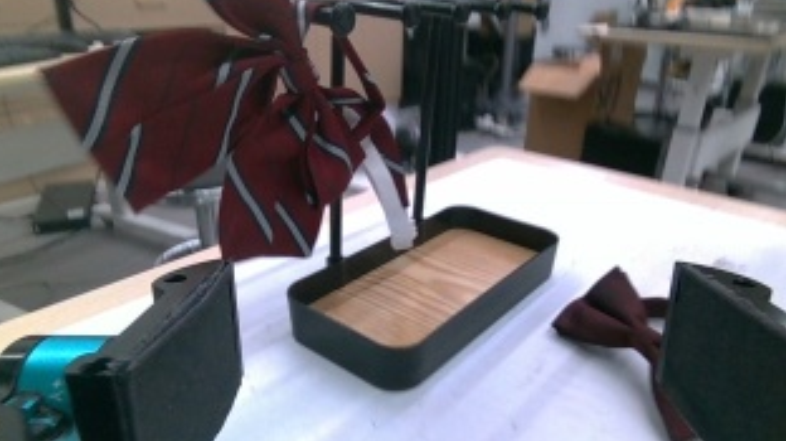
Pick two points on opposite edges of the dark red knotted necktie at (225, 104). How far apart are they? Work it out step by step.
Physical size ≈ 11.3 cm
Edges: (171, 30), (316, 230)
Size in the image = √((316 - 171)² + (230 - 30)²) = 247 px
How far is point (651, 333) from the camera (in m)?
0.298
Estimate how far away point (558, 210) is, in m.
0.542
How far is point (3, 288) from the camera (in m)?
1.615
